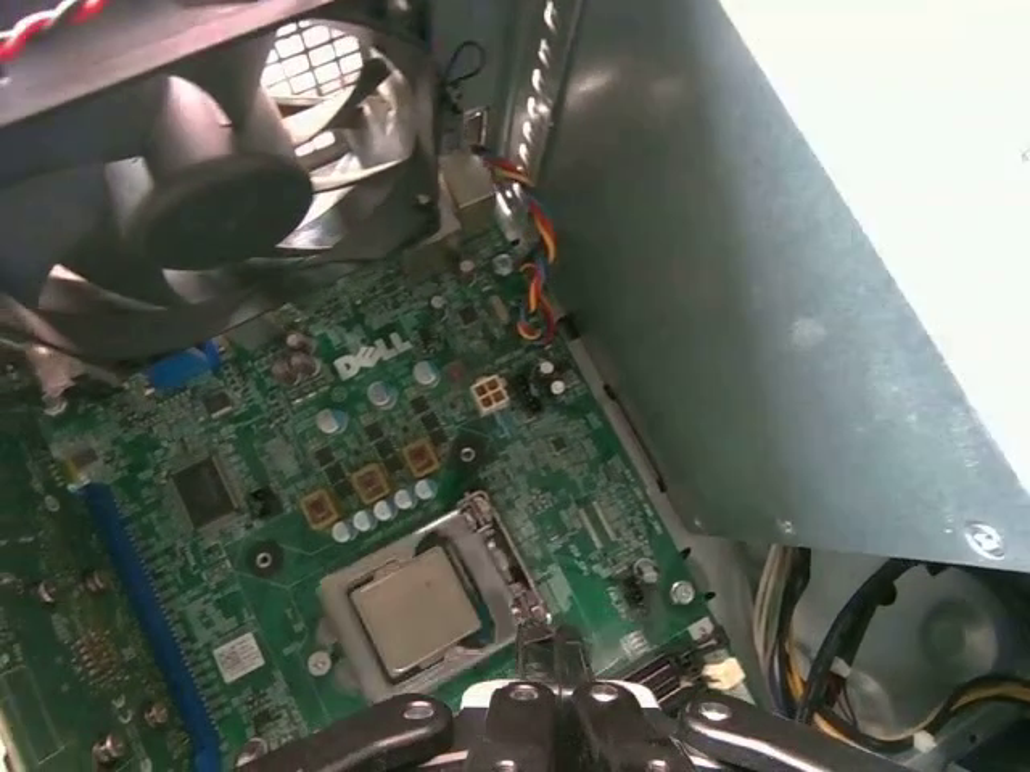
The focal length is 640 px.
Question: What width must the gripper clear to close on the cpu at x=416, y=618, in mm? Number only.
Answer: 34

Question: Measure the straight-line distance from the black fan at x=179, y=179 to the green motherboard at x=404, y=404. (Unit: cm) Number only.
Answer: 12.1

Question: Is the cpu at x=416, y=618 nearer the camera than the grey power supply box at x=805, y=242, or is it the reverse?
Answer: grey power supply box

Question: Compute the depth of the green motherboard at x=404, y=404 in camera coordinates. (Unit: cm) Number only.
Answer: 22.4

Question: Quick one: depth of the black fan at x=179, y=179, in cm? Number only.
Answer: 11.2

